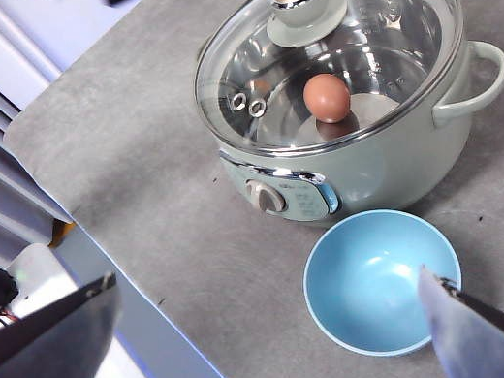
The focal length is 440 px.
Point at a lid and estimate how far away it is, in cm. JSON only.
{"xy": [383, 48], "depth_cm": 44.9}
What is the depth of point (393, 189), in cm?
36.7
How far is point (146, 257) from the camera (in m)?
0.506
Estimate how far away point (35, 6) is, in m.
1.164
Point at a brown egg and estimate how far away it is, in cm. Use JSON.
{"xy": [327, 97], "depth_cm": 42.2}
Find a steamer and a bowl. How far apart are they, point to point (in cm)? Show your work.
Steamer: at (383, 164), depth ≈ 34.1 cm
Bowl: at (344, 304), depth ≈ 37.9 cm
Difference in the image plane ≈ 12.1 cm
Depth difference = 37.9 - 34.1 = 3.8 cm
Straight-line distance = sqrt(difference in the image plane^2 + depth difference^2) = sqrt(12.1^2 + 3.8^2) = 12.7 cm
